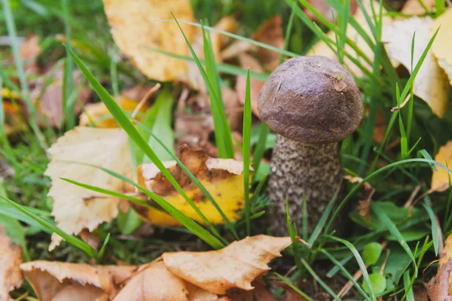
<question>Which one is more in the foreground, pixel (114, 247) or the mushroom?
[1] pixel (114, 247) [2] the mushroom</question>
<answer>[2]</answer>
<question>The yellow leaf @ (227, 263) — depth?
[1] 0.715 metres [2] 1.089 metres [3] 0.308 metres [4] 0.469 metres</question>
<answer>[3]</answer>
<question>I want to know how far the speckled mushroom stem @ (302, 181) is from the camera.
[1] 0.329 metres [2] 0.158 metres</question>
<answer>[1]</answer>
